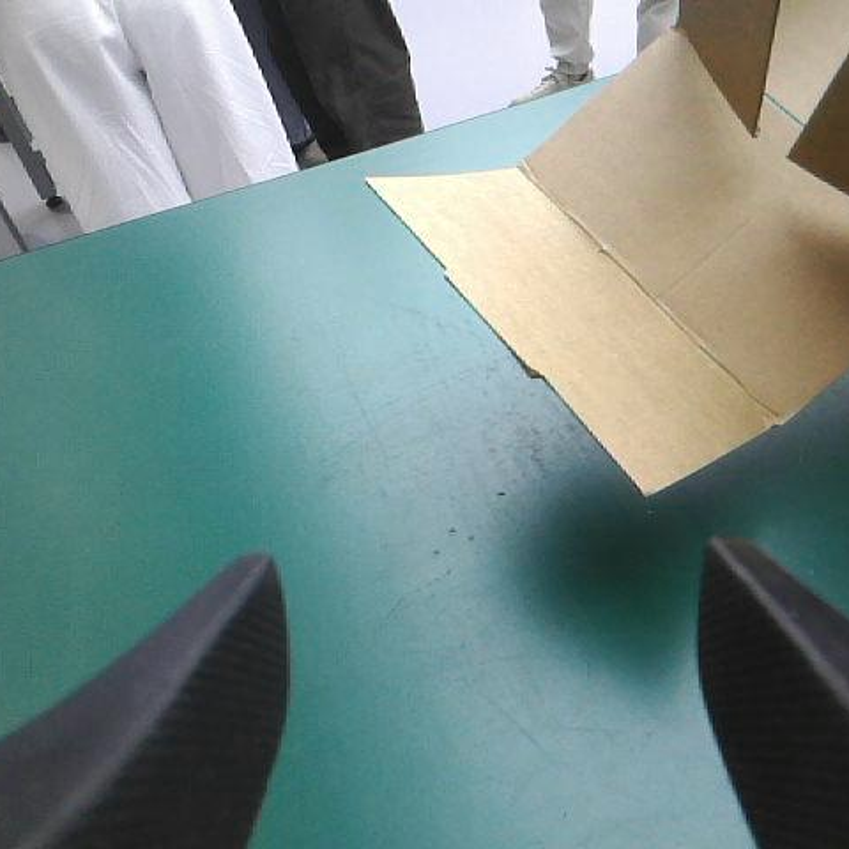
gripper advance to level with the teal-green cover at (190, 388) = 38.0 cm
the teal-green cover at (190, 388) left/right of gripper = left
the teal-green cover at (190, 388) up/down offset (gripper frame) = down by 11.4 cm
